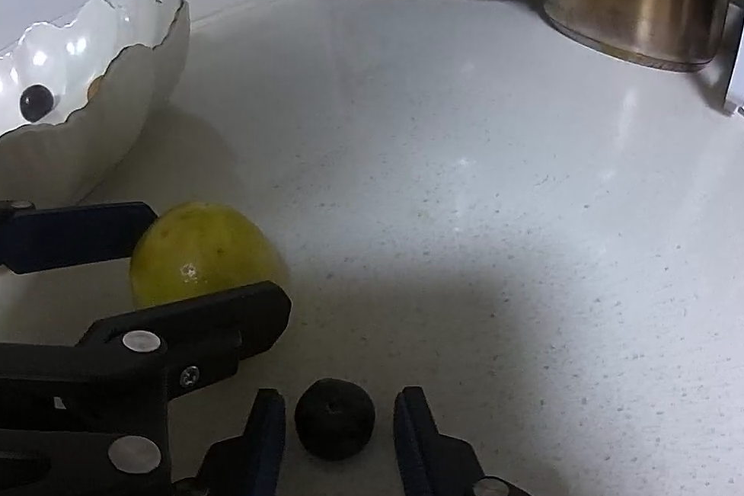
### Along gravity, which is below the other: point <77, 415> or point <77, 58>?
Point <77, 58>

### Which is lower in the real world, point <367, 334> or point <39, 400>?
Point <367, 334>

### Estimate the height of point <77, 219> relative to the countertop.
2.0 inches

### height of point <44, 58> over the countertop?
1.8 inches

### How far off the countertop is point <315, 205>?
0.0 inches

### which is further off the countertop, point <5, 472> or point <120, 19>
Point <5, 472>

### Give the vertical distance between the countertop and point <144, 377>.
2.5 inches

